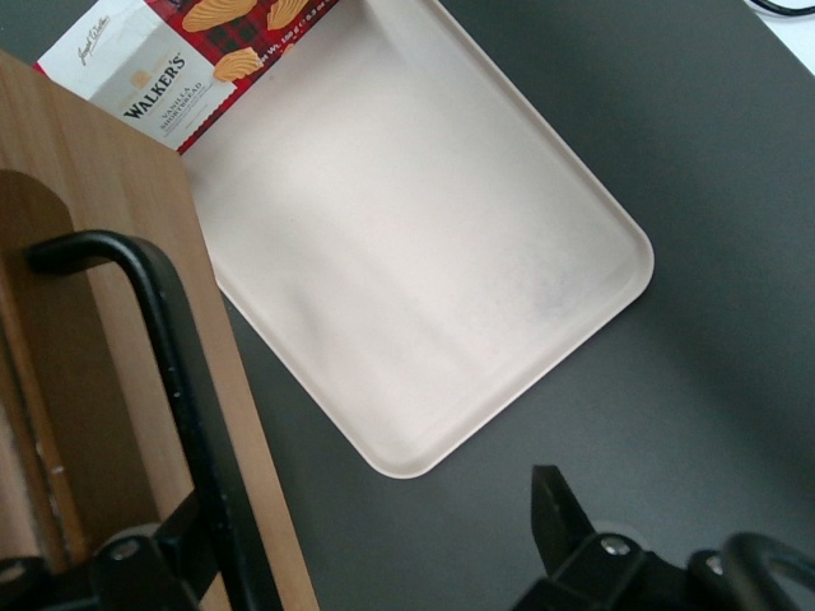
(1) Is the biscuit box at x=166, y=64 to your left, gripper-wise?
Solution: Yes
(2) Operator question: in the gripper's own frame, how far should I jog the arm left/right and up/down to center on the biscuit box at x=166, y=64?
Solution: 150 mm to the left, 187 mm up
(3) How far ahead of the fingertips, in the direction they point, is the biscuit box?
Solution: 181 mm
